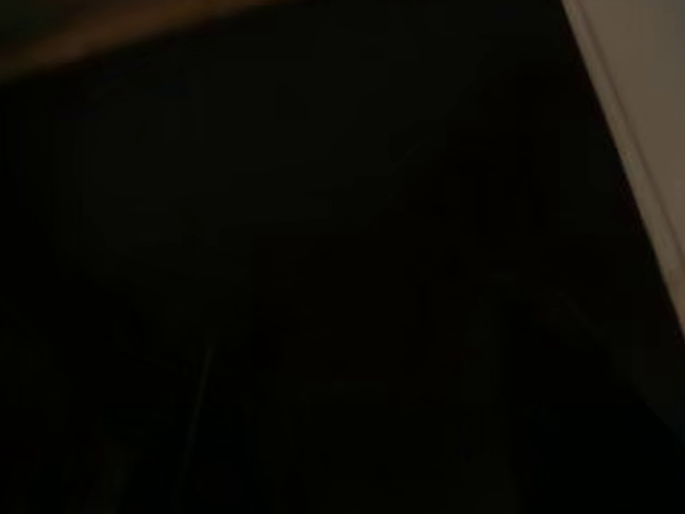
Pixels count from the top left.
Input: How far away from the viewer does the spot at (632,243) sit? Round it. Spell it out.
Output: Seventy-two centimetres.
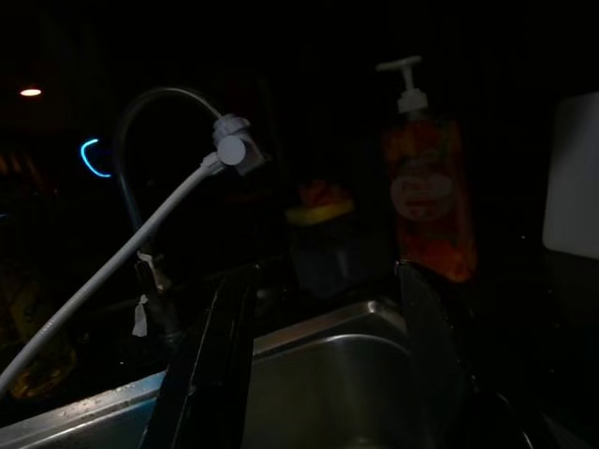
Input: How far away from the viewer does the spot at (327,261) sit? Round it. Spell it out.
Output: Fifty-two centimetres.
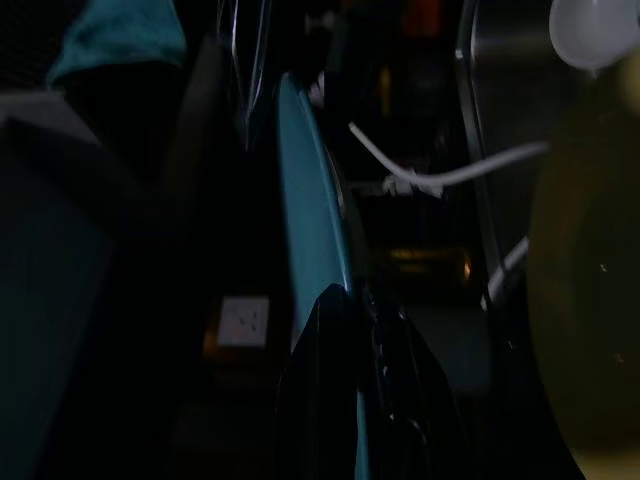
Input: How far away from the viewer does the spot at (546,313) sit? Round it. Spell it out.
Output: Twenty-seven centimetres.
